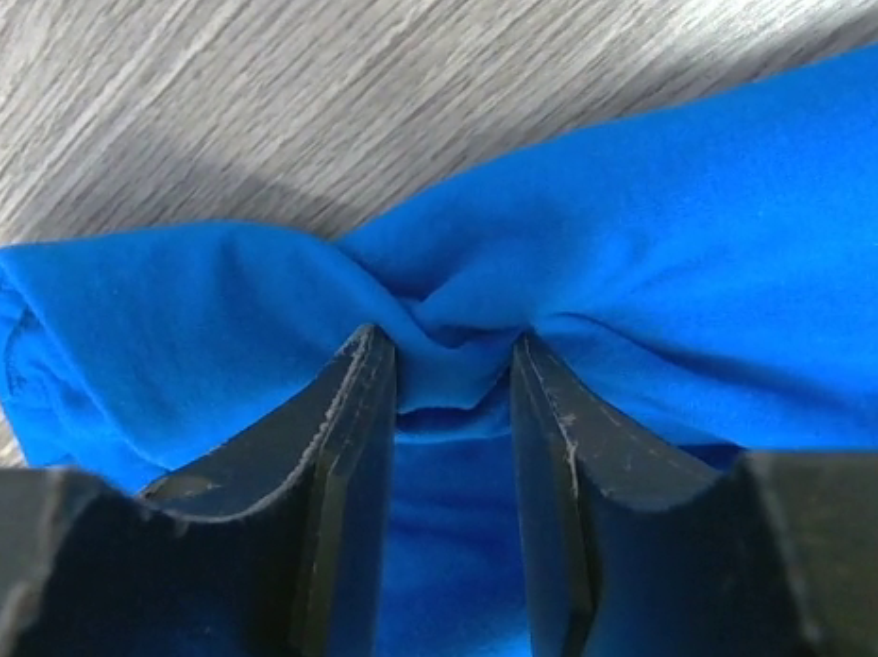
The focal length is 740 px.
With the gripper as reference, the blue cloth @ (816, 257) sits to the right.
